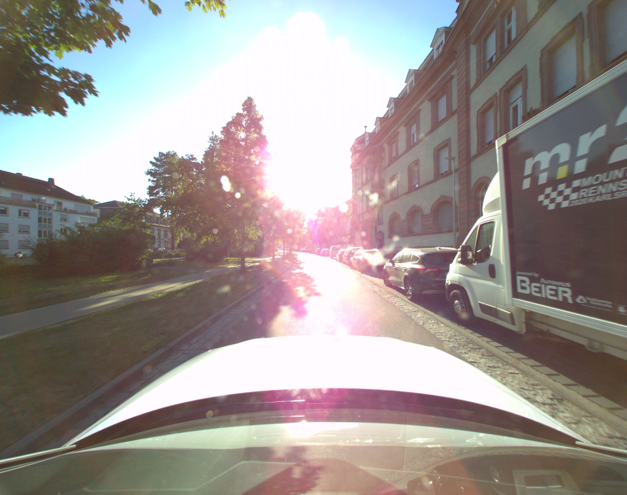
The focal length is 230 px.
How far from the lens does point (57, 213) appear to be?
4747 centimetres

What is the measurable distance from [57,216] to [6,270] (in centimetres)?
5603

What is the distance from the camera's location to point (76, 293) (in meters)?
7.39

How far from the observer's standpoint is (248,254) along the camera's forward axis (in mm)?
35386

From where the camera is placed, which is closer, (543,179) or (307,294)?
(543,179)

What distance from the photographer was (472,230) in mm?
4325

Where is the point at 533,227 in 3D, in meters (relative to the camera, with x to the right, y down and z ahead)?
(2.58, -0.22, 2.81)

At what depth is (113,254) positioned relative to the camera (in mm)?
11722

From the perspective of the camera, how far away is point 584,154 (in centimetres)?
223

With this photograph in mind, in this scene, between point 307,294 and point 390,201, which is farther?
point 390,201

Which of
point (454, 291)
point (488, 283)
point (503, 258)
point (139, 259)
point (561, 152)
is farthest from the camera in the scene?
point (139, 259)

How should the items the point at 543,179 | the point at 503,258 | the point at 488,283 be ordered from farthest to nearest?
the point at 488,283, the point at 503,258, the point at 543,179

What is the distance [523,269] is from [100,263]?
628 inches

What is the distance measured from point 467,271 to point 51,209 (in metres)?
70.1

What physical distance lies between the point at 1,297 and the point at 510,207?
459 inches

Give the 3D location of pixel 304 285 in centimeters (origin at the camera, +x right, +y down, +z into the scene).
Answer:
(-57, 159, 970)

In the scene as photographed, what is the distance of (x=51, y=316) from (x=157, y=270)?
864 cm

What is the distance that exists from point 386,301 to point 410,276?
0.98 m

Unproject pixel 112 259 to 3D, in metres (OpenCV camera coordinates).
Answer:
(-10.16, 0.65, 11.62)

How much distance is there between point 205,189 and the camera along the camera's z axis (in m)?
11.1

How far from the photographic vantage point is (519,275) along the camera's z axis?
121 inches

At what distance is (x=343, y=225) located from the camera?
71.9 meters

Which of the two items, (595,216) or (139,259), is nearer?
(595,216)
